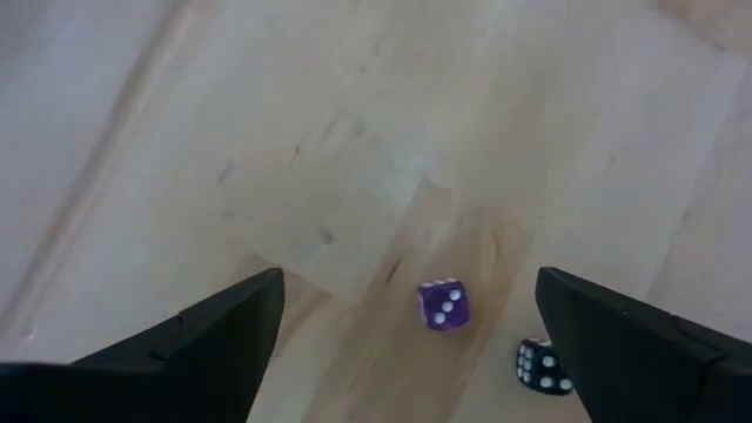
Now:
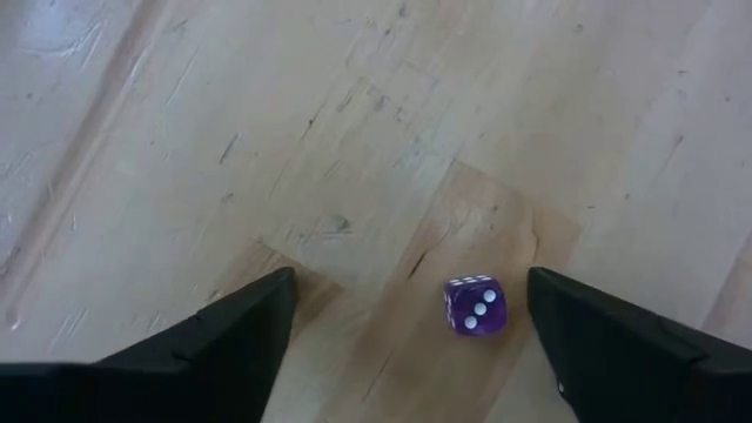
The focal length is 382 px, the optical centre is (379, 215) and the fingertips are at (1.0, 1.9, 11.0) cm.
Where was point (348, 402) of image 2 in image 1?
[334, 395]
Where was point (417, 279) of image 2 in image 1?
[393, 282]
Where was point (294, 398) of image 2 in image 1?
[283, 395]
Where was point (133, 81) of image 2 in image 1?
[139, 115]
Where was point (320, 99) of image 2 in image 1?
[305, 128]
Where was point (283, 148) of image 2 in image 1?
[274, 171]
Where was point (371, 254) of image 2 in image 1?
[353, 262]
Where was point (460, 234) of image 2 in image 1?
[429, 243]
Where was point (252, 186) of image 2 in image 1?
[246, 204]
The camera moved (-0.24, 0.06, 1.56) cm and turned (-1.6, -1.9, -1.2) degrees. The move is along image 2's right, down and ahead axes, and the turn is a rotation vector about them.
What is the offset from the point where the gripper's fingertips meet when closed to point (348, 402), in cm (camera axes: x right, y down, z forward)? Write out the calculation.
In image 1: (334, 395)
Lens distortion: small
With the camera's turn undone = (334, 395) rotated by (1.6, 1.9, 1.2) degrees = (344, 381)
Shift in y = 381 - 402 = -21 px
Pixels from centre = 381 - 215 = 166 px
Depth = (focal length × move down - pixels from centre × move ahead) / shift = (382 × 0.06 - 166 × 1.56) / (-21) = (22.92 - 258.96) / (-21) = -236.04 / (-21) = 11.2 cm
Right of the camera = (x - centre x) × depth / focal length = (348 - 379) × 11.2 / 382 = -0.9 cm
Down from the camera = (y - centre y) × depth / focal length = (402 - 215) × 11.2 / 382 = 5.5 cm
Offset = (right, down, depth) - fingertips = (-0.9, 5.5, 11.2) - (1.0, 1.9, 11.0) = (-1.9, 3.6, 0.2) cm
Would closing now pinch that exact spot? no
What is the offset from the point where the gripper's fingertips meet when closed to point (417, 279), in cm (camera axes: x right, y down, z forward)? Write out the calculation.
In image 1: (393, 282)
Lens distortion: small
With the camera's turn undone = (393, 282) rotated by (1.6, 1.9, 1.2) degrees = (404, 272)
Shift in x = 404 - 417 = -13 px
Pixels from centre = 404 - 379 = 25 px
Depth = (focal length × move right - pixels from centre × move ahead) / shift = (382 × (-0.24) - 25 × 1.56) / (-13) = (-91.68 - 39) / (-13) = -130.68 / (-13) = 10.1 cm
Right of the camera = (x - centre x) × depth / focal length = (417 - 379) × 10.1 / 382 = 1.0 cm
Down from the camera = (y - centre y) × depth / focal length = (279 - 215) × 10.1 / 382 = 1.7 cm
Offset = (right, down, depth) - fingertips = (1.0, 1.7, 10.1) - (1.0, 1.9, 11.0) = (0.0, -0.2, -0.9) cm
Would closing now pinch that exact spot? yes
